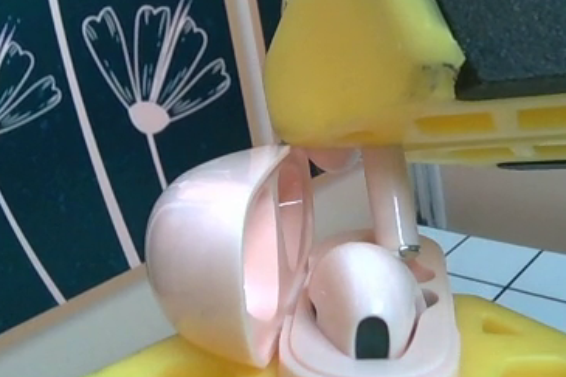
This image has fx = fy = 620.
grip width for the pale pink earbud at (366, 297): 14 mm
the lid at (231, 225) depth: 75 mm
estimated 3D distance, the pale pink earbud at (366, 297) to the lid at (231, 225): 19 mm
